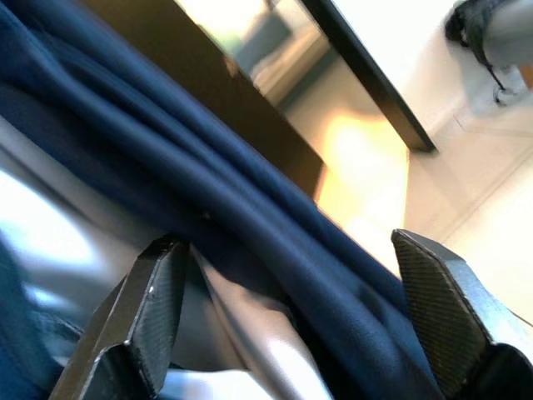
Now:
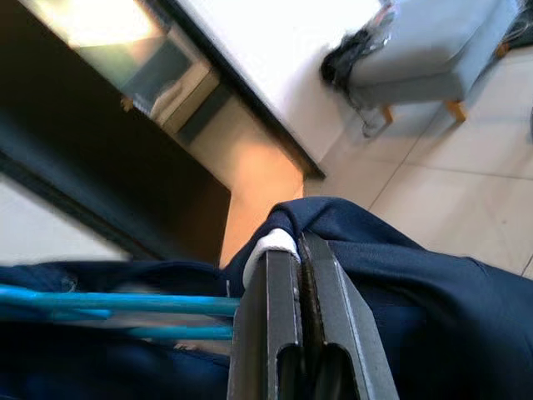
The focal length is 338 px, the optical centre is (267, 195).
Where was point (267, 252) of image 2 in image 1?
on the gripper
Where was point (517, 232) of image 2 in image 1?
out of view
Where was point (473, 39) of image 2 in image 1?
out of view
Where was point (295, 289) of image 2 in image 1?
on the gripper
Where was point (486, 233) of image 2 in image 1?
out of view
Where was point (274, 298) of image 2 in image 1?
on the gripper
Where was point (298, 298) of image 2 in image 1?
on the gripper
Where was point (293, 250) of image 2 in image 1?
moved
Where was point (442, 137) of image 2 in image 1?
out of view
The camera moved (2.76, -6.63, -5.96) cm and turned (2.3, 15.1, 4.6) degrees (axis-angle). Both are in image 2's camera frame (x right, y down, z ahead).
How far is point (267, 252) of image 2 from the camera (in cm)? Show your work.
Same point in image 1: it moves with the camera, so can't triangulate
Depth by eye ~ 8.5 cm
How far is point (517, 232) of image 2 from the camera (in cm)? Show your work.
Same point in image 1: out of view, so can't triangulate
Depth by eye ~ 84.1 cm
